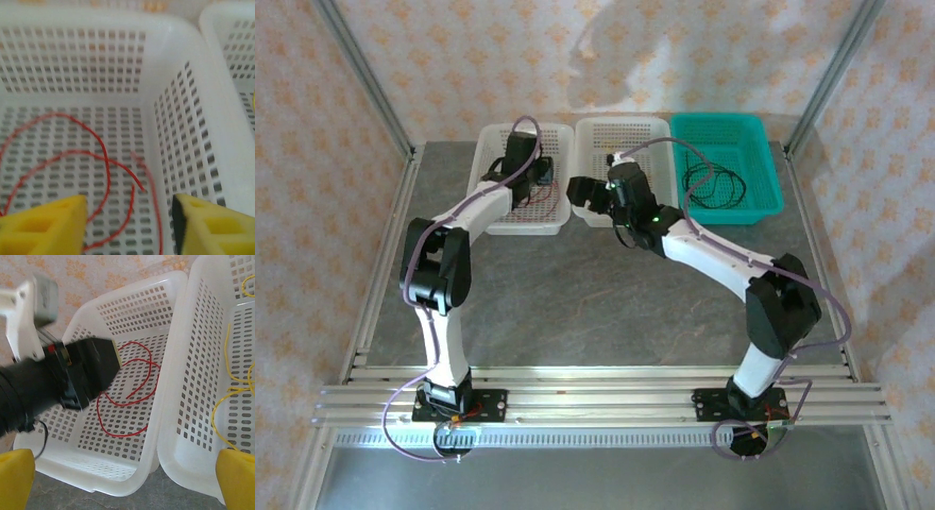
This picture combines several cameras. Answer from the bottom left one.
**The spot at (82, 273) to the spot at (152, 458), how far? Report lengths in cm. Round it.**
42 cm

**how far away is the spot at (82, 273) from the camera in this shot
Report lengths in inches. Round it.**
18 in

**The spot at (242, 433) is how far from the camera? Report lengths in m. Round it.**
0.27 m

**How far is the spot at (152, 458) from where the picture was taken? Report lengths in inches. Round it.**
8 in

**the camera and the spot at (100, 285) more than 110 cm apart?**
No

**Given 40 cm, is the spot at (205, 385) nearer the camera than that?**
Yes

